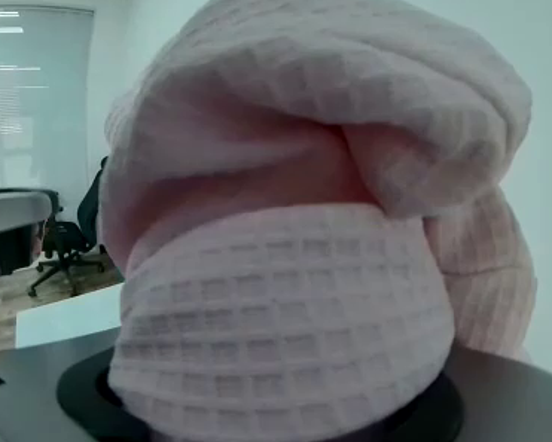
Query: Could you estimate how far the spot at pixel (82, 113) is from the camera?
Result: Measured from the camera, the spot at pixel (82, 113) is 4.5 feet away.
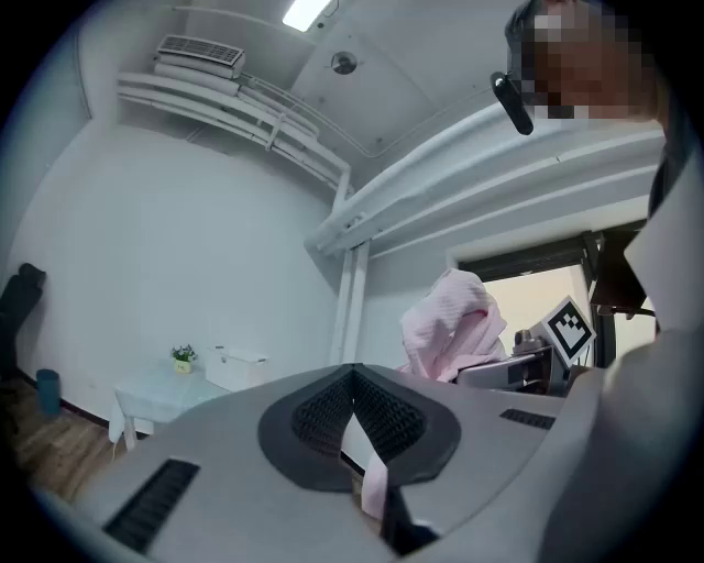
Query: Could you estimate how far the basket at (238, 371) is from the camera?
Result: Measured from the camera, the basket at (238, 371) is 2.5 feet away.
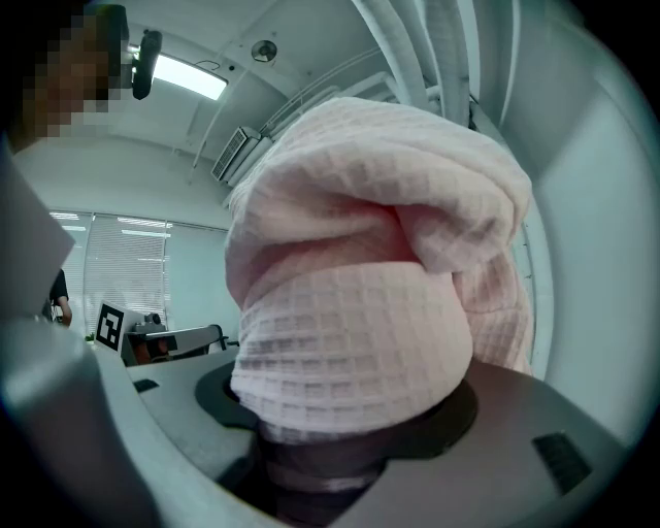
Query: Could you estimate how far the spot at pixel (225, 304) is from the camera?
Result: Measured from the camera, the spot at pixel (225, 304) is 6.4 feet away.
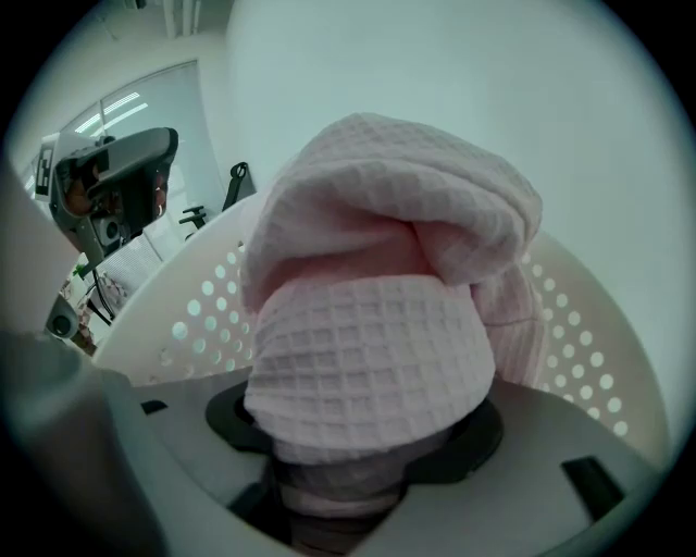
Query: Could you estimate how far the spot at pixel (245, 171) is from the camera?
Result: Measured from the camera, the spot at pixel (245, 171) is 4.1 feet away.
